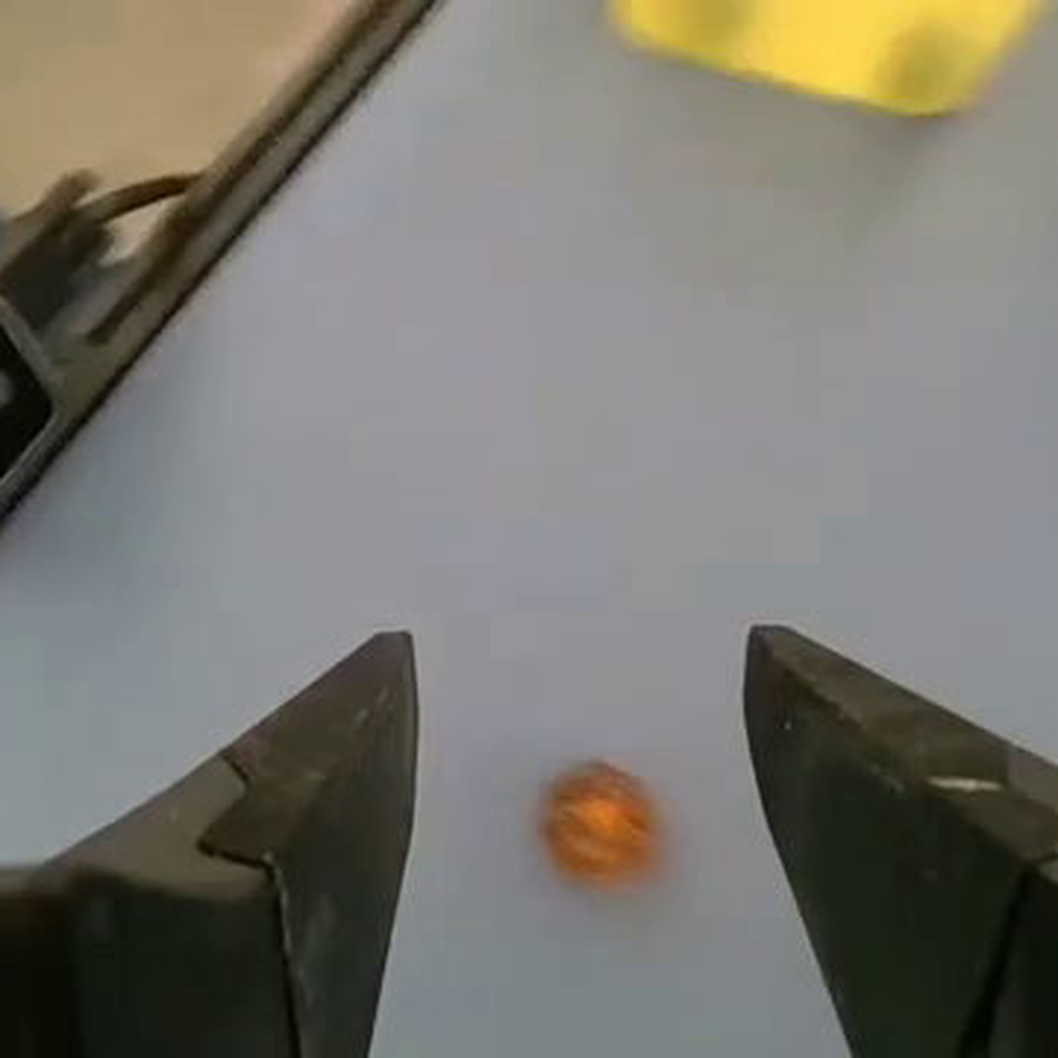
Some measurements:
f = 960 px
- Checking: how far is the tiny orange pumpkin at [598, 818] from my camera right now?
- approx. 200 millimeters
- Could you tell me whether the tiny orange pumpkin at [598, 818] would fit into a gap 40 millimeters wide? Yes or no?
- yes
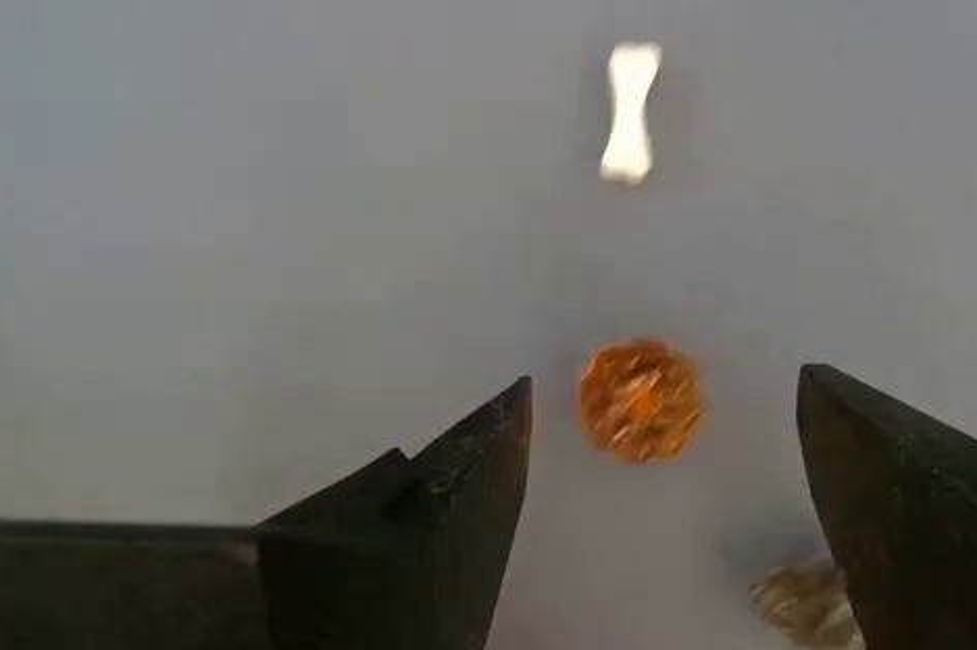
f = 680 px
- Checking: how far is the white bone at [630, 109] from my camera right now?
- approx. 130 millimeters
